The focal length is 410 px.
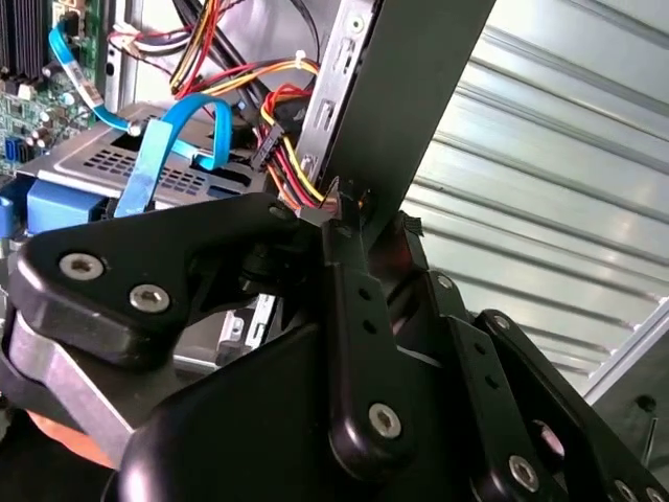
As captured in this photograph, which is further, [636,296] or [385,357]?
[636,296]

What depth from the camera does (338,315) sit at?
8.4cm

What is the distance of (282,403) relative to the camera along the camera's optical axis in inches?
2.67

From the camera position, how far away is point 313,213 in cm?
12.7

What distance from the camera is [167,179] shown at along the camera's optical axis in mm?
225

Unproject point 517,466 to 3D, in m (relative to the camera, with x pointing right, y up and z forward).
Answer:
(0.031, -0.037, 0.069)

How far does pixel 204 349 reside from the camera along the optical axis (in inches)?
9.28

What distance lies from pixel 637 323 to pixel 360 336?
0.51 metres

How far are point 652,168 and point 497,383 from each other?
38.0 cm

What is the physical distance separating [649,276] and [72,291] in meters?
0.51

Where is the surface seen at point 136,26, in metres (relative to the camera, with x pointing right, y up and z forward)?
(-0.135, 0.153, 0.281)

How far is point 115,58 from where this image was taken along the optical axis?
29.2 cm

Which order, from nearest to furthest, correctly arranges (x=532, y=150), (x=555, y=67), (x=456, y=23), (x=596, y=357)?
(x=456, y=23)
(x=555, y=67)
(x=532, y=150)
(x=596, y=357)

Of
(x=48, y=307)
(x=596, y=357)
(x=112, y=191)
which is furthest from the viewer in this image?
(x=596, y=357)

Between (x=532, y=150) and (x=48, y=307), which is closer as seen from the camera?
(x=48, y=307)

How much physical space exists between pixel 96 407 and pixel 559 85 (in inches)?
14.42

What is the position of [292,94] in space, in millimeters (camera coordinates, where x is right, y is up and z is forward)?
(-18, 67, 180)

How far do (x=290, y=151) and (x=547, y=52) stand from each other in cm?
25.3

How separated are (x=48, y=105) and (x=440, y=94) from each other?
0.950ft

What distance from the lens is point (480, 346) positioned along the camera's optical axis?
9.6 cm

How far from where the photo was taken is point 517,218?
0.38 meters

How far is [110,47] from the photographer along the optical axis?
0.29 metres

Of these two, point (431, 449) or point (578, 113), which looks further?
point (578, 113)
